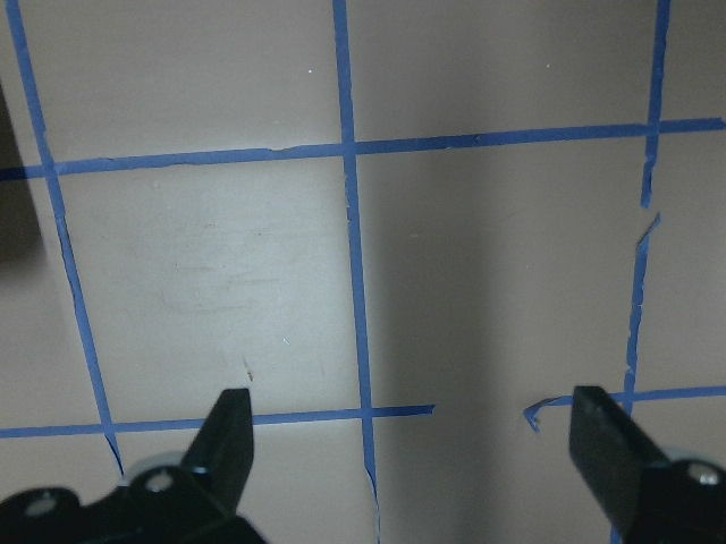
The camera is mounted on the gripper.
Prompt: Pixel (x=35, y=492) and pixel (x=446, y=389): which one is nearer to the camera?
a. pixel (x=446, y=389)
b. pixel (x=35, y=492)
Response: b

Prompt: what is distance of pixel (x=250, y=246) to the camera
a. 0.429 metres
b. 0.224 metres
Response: a

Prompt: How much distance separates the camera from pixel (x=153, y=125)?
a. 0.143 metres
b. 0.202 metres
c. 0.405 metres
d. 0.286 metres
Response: c

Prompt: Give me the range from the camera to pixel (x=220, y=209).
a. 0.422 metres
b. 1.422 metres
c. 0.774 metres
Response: a

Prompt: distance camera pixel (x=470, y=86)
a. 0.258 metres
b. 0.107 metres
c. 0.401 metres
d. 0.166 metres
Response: c

